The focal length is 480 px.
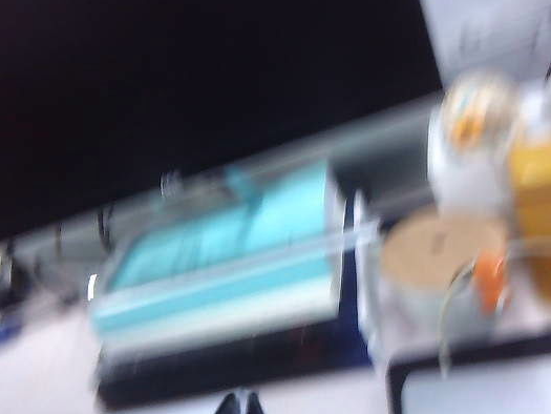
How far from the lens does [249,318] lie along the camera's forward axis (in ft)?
1.451

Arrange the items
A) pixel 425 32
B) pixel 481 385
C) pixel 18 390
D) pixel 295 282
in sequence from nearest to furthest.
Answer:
pixel 481 385 → pixel 425 32 → pixel 295 282 → pixel 18 390

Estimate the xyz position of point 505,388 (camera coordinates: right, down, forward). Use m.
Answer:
(0.155, 0.122, 0.317)

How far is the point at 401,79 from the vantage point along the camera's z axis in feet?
1.281

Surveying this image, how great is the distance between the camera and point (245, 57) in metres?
0.398

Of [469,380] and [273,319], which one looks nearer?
[469,380]

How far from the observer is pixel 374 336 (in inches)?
15.91

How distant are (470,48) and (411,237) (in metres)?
0.289

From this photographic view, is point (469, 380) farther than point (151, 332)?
No

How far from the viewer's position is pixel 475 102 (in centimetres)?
40.0

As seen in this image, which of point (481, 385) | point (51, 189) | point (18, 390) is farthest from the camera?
point (18, 390)

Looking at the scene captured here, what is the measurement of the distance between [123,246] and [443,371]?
40.4cm

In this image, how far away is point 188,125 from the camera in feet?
1.419

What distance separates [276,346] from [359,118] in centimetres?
21.3

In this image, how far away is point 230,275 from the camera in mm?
445

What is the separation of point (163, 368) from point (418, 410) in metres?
0.246

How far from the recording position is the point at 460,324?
0.373m

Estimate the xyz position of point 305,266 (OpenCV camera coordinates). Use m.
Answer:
(0.027, 0.053, 0.422)

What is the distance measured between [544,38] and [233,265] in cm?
40.9

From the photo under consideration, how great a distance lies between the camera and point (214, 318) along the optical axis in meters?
0.454

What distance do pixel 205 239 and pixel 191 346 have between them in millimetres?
122

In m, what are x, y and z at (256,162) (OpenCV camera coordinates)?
(-0.017, -0.041, 0.442)
